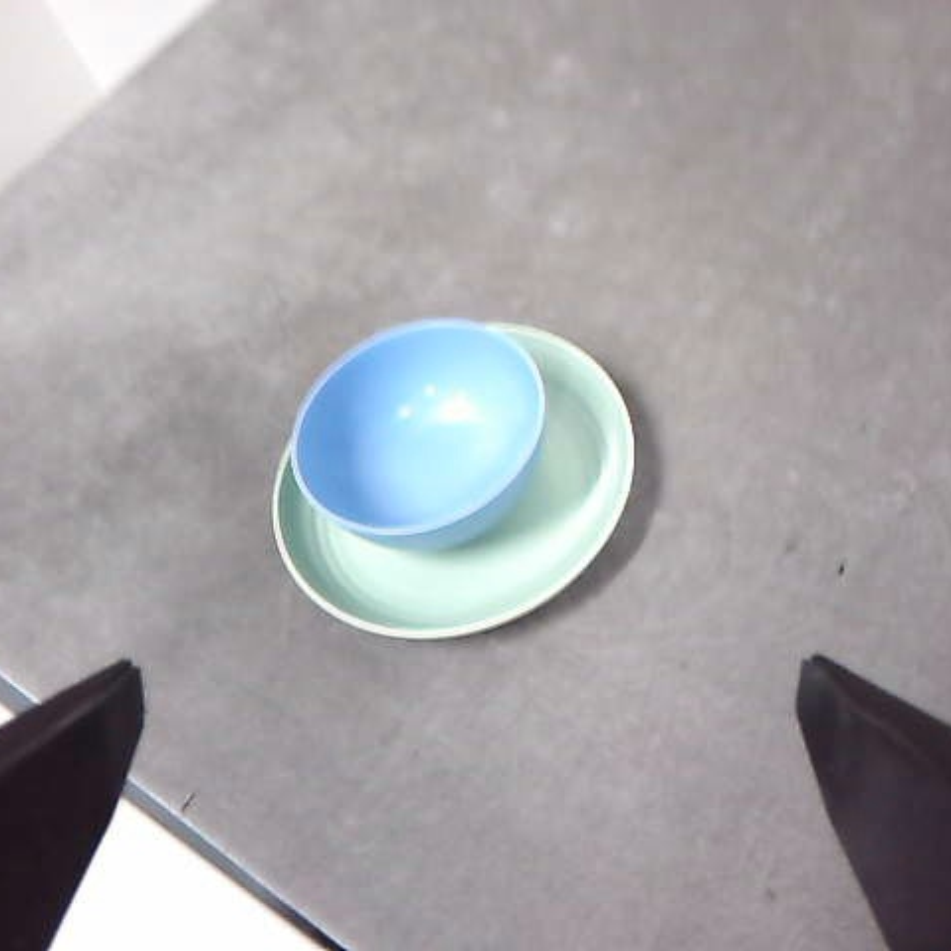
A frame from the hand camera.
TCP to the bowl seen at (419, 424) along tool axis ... 378 mm
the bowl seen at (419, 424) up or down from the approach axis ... Down
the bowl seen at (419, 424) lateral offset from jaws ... Left 29 mm
